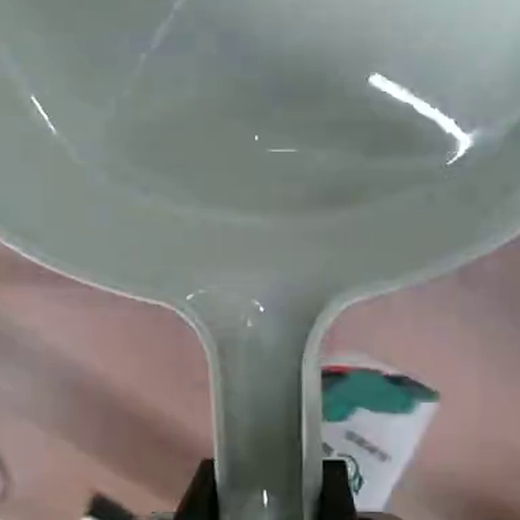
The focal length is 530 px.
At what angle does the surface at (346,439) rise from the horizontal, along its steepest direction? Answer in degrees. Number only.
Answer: 52
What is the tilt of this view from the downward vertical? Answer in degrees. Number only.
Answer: 43
